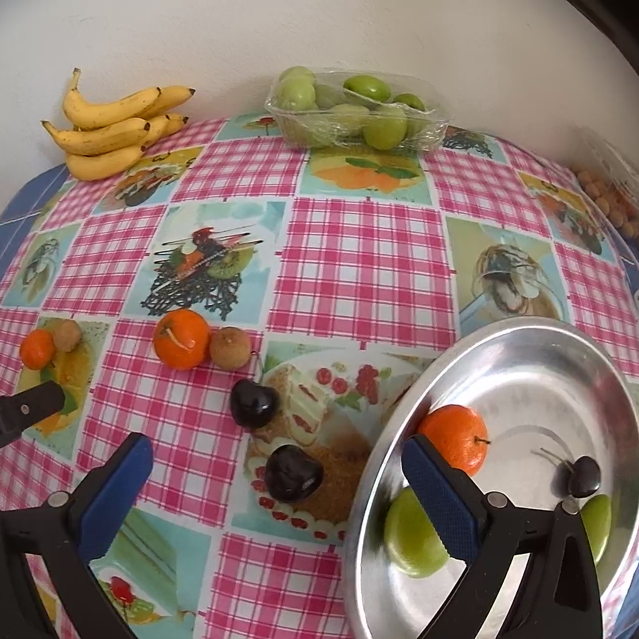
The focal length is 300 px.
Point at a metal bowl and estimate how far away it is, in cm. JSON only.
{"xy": [378, 472], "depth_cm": 12.0}
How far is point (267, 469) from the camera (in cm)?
14.5
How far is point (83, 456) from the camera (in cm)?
17.9
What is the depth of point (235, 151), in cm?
29.0
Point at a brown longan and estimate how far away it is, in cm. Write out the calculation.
Location: (231, 348)
Endpoints: (230, 327), (230, 371)
Apparent size = 371 - 327 = 44 px
Real size ≈ 2.6 cm
Distance from the camera = focal length · real size / apparent size = 300 · 2.6 / 44 = 17.7 cm
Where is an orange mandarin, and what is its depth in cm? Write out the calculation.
Location: (180, 339)
Endpoints: (178, 370), (184, 309)
Apparent size = √((184 - 178)² + (370 - 309)²) = 61 px
Real size ≈ 3.6 cm
Distance from the camera = focal length · real size / apparent size = 300 · 3.6 / 61 = 17.7 cm
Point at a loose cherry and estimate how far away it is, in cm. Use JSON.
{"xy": [294, 474], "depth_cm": 13.6}
